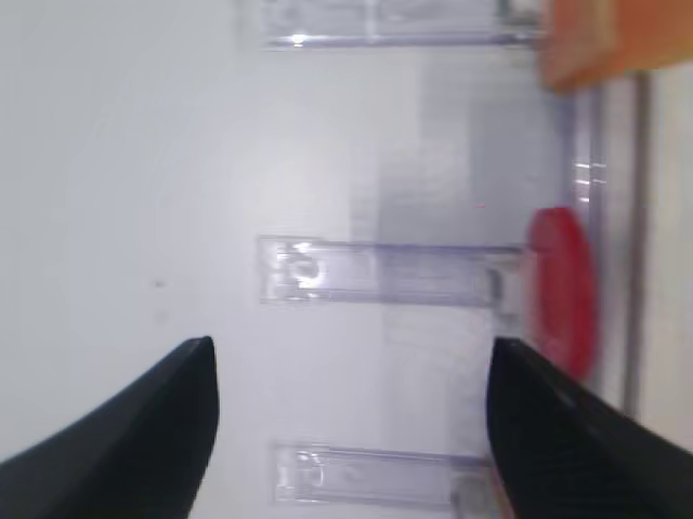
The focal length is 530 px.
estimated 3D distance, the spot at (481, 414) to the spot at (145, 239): 22.1 cm
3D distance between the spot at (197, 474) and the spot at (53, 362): 27.1 cm
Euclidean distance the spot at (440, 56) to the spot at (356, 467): 24.2 cm
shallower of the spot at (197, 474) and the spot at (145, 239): The spot at (197, 474)
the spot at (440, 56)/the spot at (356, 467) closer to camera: The spot at (440, 56)
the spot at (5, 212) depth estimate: 31.9 cm
